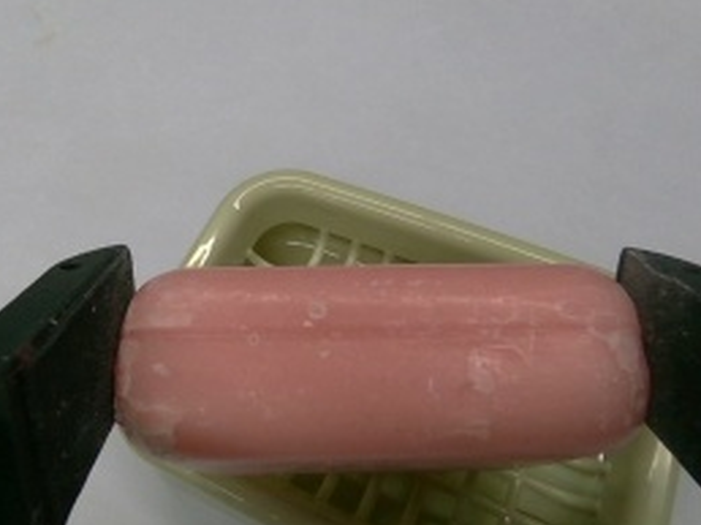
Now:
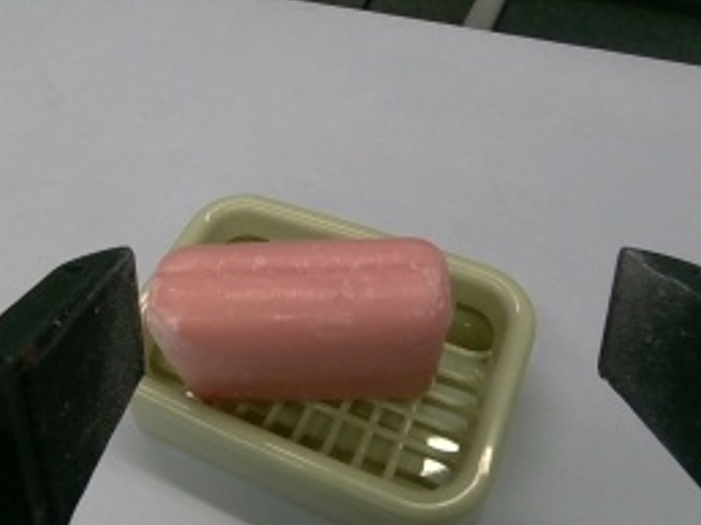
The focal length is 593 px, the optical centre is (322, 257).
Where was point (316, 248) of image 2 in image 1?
[409, 280]
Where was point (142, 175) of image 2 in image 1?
[154, 135]
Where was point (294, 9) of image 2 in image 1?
out of view
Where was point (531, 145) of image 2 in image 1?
[645, 95]
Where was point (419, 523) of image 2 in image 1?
out of view
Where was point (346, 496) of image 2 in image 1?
out of view
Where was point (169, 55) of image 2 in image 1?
out of view
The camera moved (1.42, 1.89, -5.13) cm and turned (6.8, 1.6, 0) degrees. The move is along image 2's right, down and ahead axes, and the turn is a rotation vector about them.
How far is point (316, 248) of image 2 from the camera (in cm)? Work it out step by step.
In image 1: (409, 280)
Lens distortion: small
Corrected for the turn = (409, 280) rotated by (-6.8, -1.6, 0) degrees = (393, 351)
Parallax in y = 351 − 248 = 103 px
Pixels from centre = 351 − 257 = 94 px
Depth = (focal length × move down − pixels from centre × move ahead) ÷ parallax = (593 × 1.89 − 94 × (-5.13)) ÷ 103 = (1120.77 − (-482.22)) ÷ 103 = 1602.99 ÷ 103 = 15.6 cm
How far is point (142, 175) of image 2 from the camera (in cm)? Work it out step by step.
In image 1: (154, 135)
Lens distortion: small
Corrected for the turn = (154, 135) rotated by (-6.8, -1.6, 0) degrees = (139, 206)
Parallax in y = 206 − 175 = 31 px
Pixels from centre = 206 − 257 = -51 px
Depth = (focal length × move down − pixels from centre × move ahead) ÷ parallax = (593 × 1.89 − (-51) × (-5.13)) ÷ 31 = (1120.77 − 261.63) ÷ 31 = 859.14 ÷ 31 = 27.7 cm
